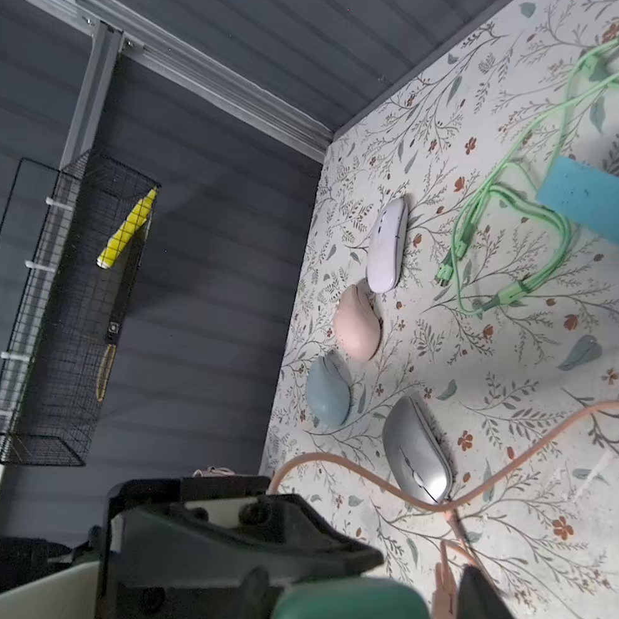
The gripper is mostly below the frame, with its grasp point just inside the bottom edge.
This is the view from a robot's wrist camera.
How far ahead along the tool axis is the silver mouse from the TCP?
Approx. 25.2 cm.

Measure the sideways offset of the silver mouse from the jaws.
Right: 4.3 cm.

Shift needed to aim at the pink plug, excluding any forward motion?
Right: 6.2 cm and down: 24.7 cm.

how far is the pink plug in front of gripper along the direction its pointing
Approx. 16.9 cm.

